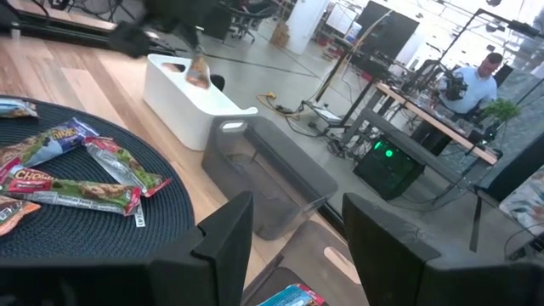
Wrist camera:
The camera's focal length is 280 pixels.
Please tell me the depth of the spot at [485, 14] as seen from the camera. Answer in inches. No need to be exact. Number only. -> 125
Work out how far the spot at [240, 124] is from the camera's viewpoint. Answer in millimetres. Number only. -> 497
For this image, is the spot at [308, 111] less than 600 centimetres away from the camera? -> Yes.
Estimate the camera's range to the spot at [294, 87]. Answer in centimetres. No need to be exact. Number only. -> 435
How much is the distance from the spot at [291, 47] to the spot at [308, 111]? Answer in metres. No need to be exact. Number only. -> 1.66
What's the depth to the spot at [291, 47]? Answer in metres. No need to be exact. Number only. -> 4.80
